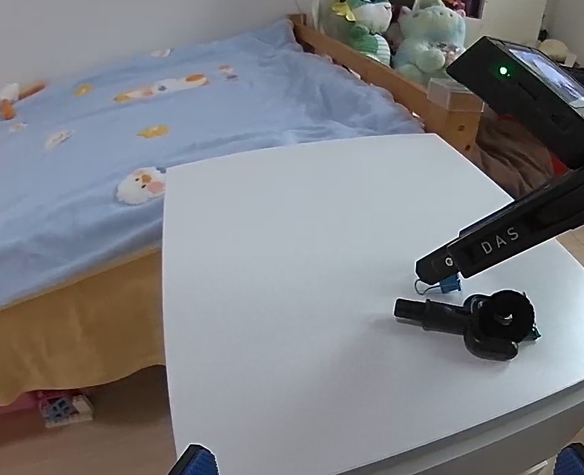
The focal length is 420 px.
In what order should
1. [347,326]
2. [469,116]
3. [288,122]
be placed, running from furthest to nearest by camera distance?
1. [288,122]
2. [469,116]
3. [347,326]

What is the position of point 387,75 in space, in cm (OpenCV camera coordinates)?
(16.2, -31.4, 74.1)

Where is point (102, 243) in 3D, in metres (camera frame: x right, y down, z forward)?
(-0.257, -0.004, 0.526)

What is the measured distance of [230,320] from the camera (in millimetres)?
276

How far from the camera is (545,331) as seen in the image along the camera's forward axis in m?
0.248

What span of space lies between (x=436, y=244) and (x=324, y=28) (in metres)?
1.163

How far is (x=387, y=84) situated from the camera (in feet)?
2.428

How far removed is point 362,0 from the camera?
3.767ft

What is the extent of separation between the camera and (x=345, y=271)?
1.009 ft

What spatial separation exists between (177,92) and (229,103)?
23.0 cm

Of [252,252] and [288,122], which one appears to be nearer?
[252,252]

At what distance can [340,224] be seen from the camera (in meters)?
0.358

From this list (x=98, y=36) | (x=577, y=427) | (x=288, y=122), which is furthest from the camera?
(x=98, y=36)

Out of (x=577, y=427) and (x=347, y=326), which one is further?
(x=577, y=427)

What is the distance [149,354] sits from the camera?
2.047 ft

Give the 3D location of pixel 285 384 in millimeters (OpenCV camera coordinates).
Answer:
(-5, 84, 232)

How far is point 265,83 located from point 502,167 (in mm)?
845

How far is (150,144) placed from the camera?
2.464 ft

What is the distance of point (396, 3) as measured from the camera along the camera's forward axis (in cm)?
129.9

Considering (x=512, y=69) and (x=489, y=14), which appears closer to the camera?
(x=512, y=69)

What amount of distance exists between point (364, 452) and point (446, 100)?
48.5 cm

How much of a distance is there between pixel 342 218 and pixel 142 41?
1373 mm

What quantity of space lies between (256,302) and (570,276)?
25.6cm
